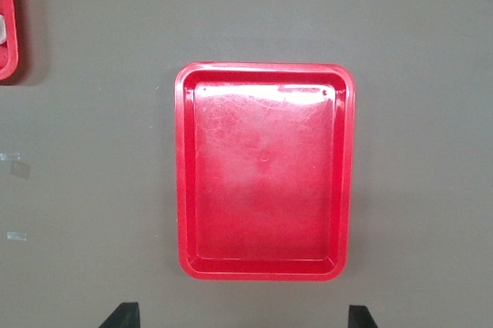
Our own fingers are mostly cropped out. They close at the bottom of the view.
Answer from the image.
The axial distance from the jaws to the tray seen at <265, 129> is 40.1cm.
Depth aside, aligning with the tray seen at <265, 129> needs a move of 0.6cm to the right and 9.8cm up.
